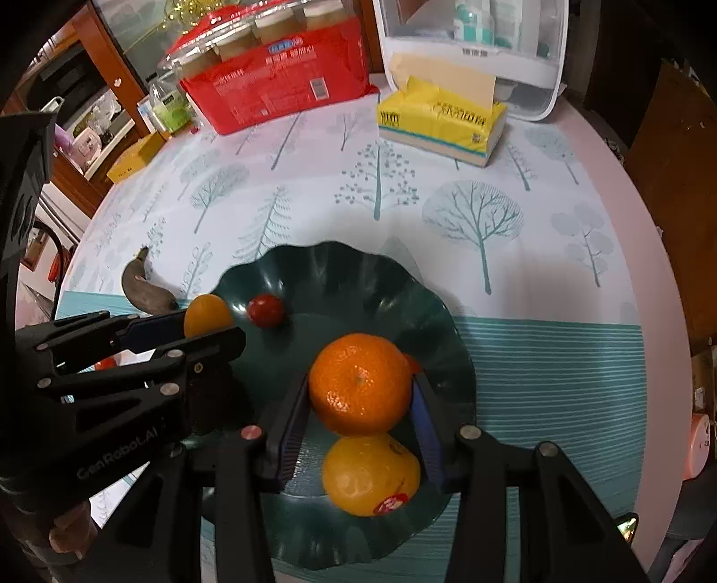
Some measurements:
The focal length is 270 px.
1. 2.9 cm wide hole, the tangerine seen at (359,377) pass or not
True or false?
false
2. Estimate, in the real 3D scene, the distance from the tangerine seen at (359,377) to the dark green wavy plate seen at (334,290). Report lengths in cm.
approx. 11.2 cm
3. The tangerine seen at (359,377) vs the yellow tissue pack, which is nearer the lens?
the tangerine
